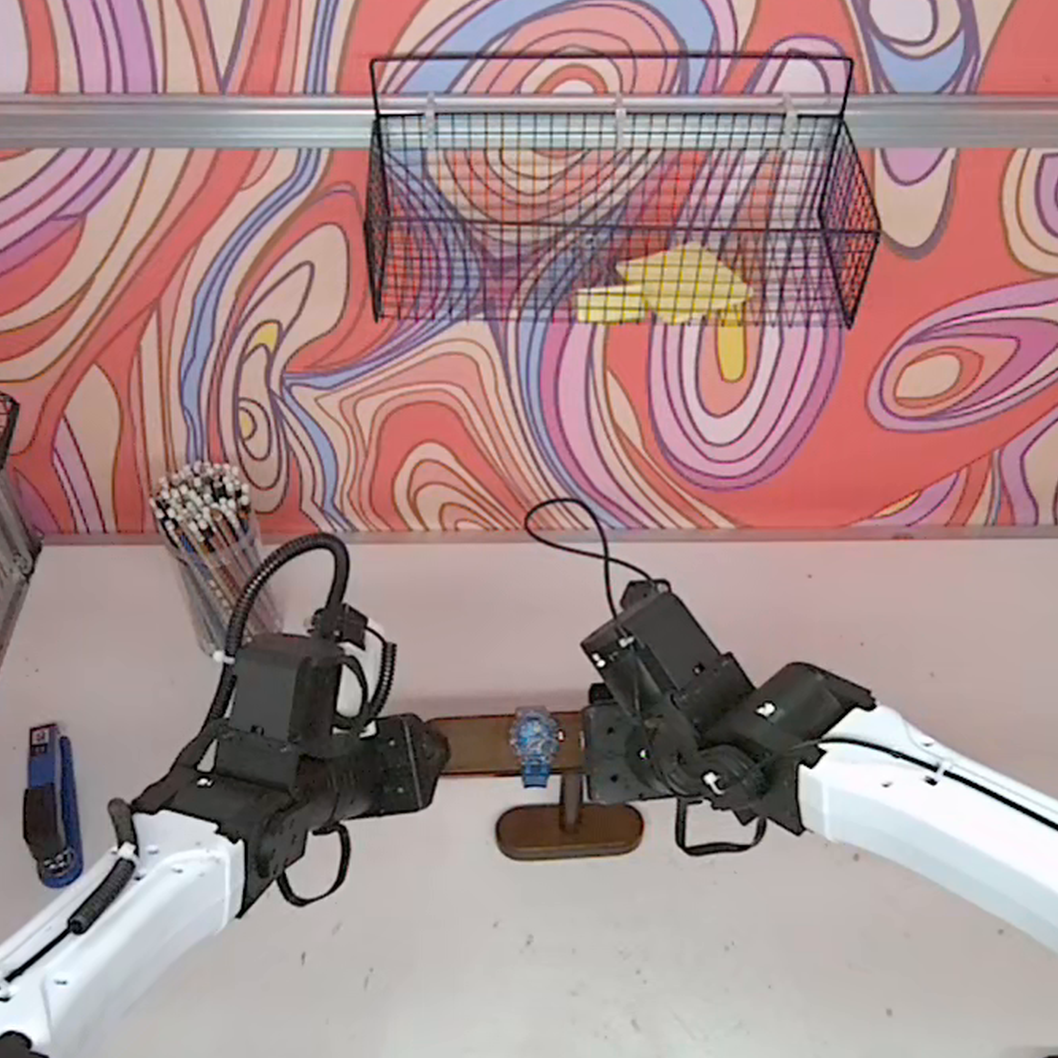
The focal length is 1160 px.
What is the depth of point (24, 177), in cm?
96.0
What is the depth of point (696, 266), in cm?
91.9
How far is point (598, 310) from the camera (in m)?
0.849
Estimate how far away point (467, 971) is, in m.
0.932
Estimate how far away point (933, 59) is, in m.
0.905
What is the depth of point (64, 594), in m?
1.213
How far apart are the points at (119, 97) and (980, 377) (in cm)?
80.8
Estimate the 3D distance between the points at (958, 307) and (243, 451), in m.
0.704
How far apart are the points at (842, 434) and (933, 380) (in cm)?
9.8
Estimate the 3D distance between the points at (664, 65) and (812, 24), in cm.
11.4
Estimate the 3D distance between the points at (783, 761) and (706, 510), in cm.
69.4
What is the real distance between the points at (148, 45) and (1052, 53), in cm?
69.6
